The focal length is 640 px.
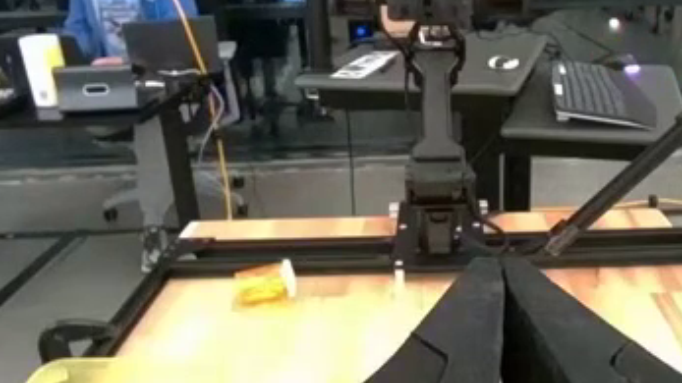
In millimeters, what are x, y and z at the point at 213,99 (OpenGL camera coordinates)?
(-516, 384, -2747)

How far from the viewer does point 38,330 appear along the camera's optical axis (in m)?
2.545

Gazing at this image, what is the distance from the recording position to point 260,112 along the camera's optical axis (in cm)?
381.3

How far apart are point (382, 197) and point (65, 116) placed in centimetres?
152.9

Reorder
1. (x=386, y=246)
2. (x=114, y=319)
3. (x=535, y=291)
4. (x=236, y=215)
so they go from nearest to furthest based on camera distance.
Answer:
(x=535, y=291), (x=114, y=319), (x=386, y=246), (x=236, y=215)

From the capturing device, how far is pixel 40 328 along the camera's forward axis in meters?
2.558

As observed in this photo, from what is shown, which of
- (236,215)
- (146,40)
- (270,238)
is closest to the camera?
(270,238)

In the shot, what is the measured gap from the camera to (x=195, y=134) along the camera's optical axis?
2.764 meters

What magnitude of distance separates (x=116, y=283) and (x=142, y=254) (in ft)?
0.834

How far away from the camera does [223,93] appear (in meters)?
2.813

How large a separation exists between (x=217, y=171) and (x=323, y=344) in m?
2.663

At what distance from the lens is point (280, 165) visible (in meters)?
3.784

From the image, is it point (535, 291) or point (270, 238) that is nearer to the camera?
point (535, 291)

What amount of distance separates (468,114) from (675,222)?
1.554 ft

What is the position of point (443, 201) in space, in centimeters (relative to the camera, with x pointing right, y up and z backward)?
(13.5, -1.3, -82.5)

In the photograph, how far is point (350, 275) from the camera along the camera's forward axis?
2.845 ft

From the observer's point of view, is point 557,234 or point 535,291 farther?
point 557,234

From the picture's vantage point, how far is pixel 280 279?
0.829 metres

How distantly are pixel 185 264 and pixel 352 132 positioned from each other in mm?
2875

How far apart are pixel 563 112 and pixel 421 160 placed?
535 millimetres

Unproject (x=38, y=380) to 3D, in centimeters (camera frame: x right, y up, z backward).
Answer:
(-27.0, -17.1, -62.5)

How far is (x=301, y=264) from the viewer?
0.893m

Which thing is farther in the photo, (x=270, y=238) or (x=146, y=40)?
(x=146, y=40)
